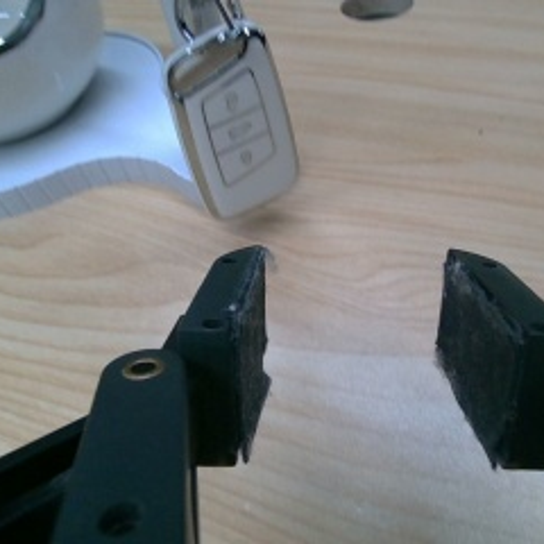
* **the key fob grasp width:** 37 millimetres
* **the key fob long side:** 61 millimetres
